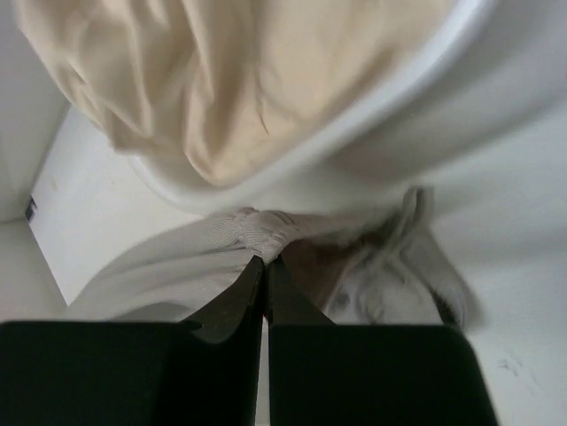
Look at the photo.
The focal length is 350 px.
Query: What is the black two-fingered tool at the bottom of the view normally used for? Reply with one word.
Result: Gripping
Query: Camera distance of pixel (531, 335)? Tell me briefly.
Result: Somewhere near 268 mm.
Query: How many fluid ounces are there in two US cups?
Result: 16 fluid ounces
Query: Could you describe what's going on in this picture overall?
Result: A close, slightly blurry view looks down on a pale surface with crumpled fabric on it. Dark gripper fingers at the bottom meet a greyish piece of cloth, and more cream or beige cloth sits at the top in what looks like a white, curved-rimmed container. The view is tilted.
